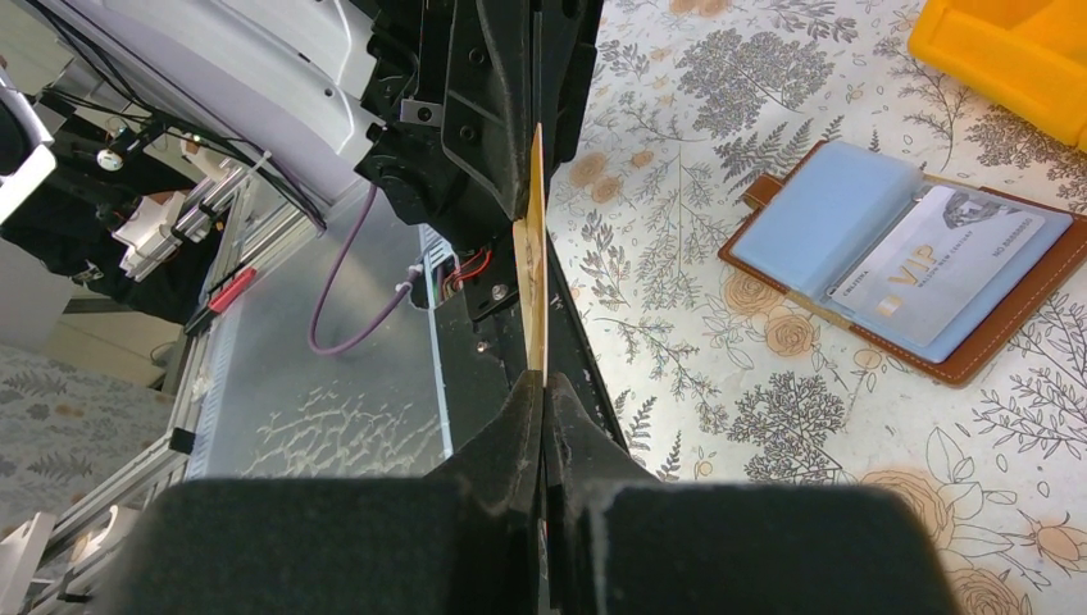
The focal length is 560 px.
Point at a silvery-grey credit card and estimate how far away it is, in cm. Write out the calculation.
Position in the image: (953, 242)
Endpoints: (876, 321), (990, 202)
Apparent size = √((990 - 876)² + (321 - 202)²) = 165 px
Actual size ≈ 8.4 cm
Depth = focal length · actual size / apparent size = 560 · 8.4 / 165 = 28.5 cm
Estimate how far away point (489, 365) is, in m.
0.437
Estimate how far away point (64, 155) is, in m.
1.091
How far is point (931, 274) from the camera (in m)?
0.278
